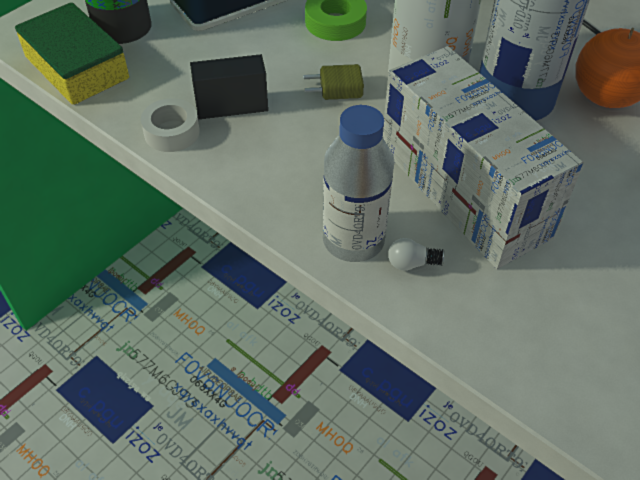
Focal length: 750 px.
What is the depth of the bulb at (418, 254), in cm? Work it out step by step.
True span ≈ 4.2 cm
Edge pixels: (388, 254), (443, 254)
Apparent span = 443 − 388 = 55 px
Distance = focal length × true span / apparent span = 750 × 4.2 / 55 = 57.3 cm
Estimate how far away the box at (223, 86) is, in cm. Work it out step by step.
True span ≈ 6.5 cm
Edge pixels: (194, 90), (266, 82)
Apparent span = √((266 − 194)² + (90 − 82)²) = 72 px
Distance = focal length × true span / apparent span = 750 × 6.5 / 72 = 67.7 cm
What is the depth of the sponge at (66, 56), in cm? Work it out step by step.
True span ≈ 6.9 cm
Edge pixels: (46, 77), (97, 26)
Apparent span = √((97 − 46)² + (77 − 26)²) = 72 px
Distance = focal length × true span / apparent span = 750 × 6.9 / 72 = 71.9 cm
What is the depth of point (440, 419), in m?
1.465
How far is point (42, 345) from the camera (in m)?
1.559
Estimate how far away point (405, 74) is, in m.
0.600
